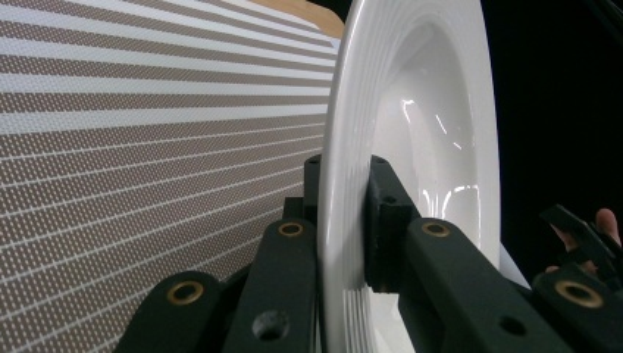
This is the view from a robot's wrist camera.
Question: How far from the camera would you say pixel (481,127) is? [cm]
Answer: 19.8 cm

Question: Of pixel (445,55) and pixel (362,161), which has the smaller depth?
Answer: pixel (362,161)

Question: How far is pixel (196,65) from me, looking through this camera? [cm]
Answer: 24.3 cm

Question: From where this photo was taken, how far away is pixel (390,169)? [cm]
Answer: 9.7 cm

Question: Tell me the distance from the viewpoint to pixel (450,209). [cm]
Answer: 19.9 cm

